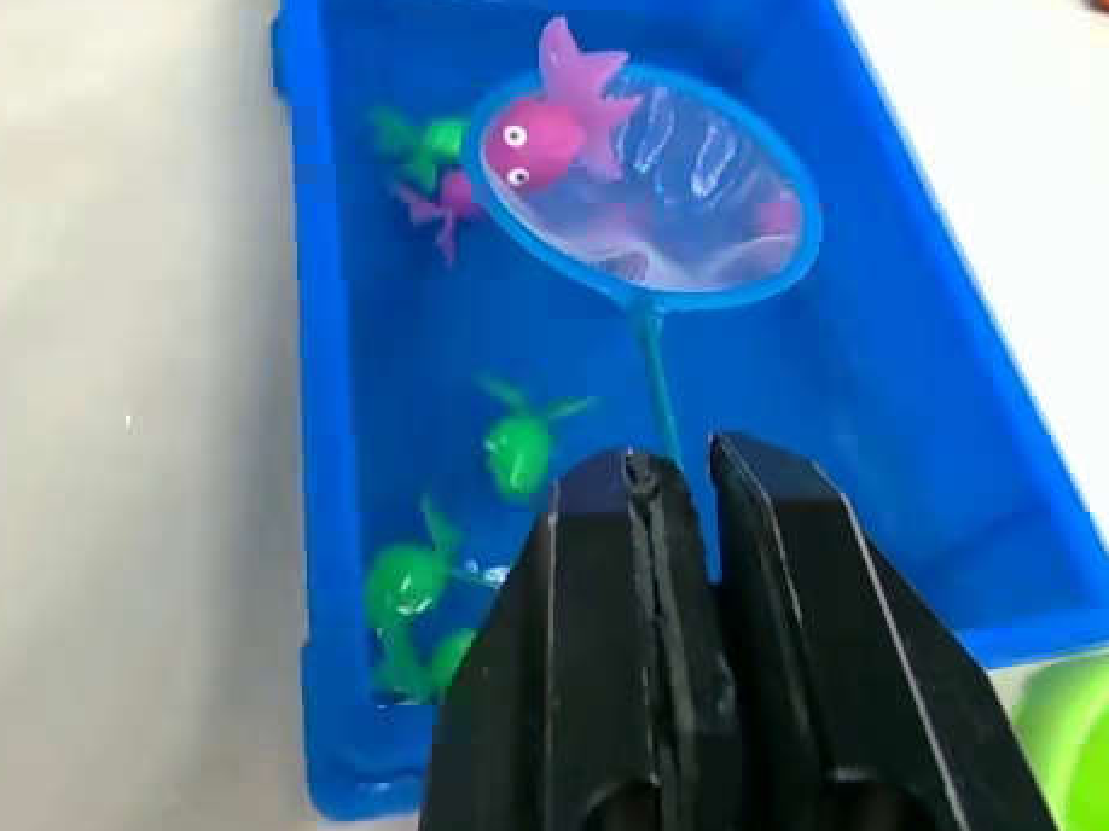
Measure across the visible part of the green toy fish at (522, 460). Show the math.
Actual span ≈ 2.4 cm
Edges: (513, 501), (533, 412)
Span in pixels = √((533 - 513)² + (501 - 412)²) = 91 px
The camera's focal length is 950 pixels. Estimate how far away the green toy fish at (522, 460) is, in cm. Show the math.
Depth = focal length × actual span / span in pixels = 950 × 2.4 / 91 = 25.1 cm
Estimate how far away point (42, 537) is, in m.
0.22
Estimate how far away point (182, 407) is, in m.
0.25
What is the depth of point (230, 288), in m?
0.27
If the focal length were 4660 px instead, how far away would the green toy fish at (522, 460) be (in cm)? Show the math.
Depth = focal length × actual span / span in pixels = 4660 × 2.4 / 91 = 122.9 cm
